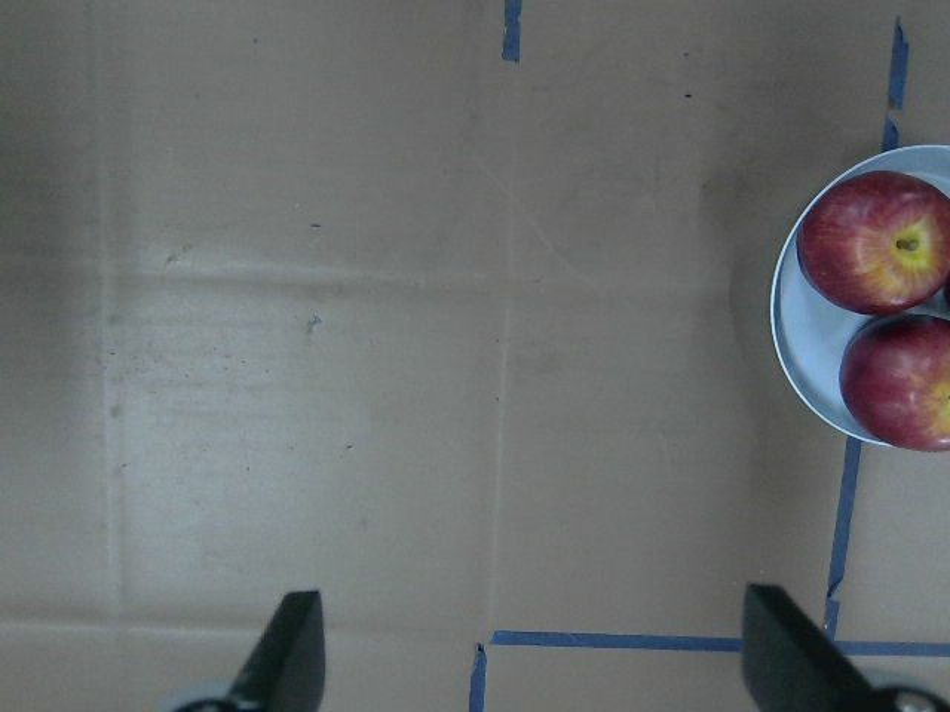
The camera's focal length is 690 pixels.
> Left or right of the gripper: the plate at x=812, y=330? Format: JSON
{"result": "right"}
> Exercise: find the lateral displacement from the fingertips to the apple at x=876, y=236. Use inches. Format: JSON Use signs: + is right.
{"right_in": 8}
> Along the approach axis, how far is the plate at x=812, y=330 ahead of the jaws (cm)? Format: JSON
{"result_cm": 28}
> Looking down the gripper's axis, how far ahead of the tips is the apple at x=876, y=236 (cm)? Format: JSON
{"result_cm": 21}
